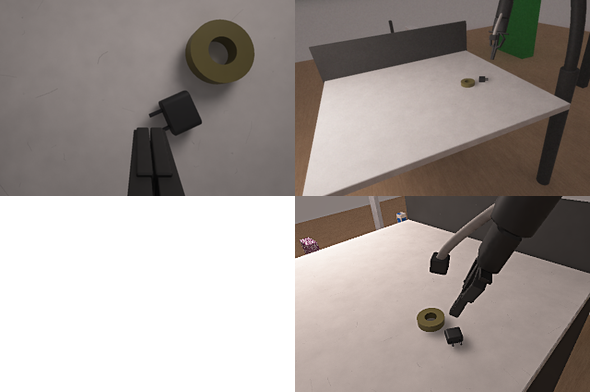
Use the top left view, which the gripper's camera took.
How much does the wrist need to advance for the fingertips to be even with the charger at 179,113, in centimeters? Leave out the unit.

9.6

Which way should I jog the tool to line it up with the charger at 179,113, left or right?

right

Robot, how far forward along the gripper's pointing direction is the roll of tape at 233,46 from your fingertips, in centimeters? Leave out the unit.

13.6

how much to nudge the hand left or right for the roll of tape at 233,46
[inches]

right 4.0

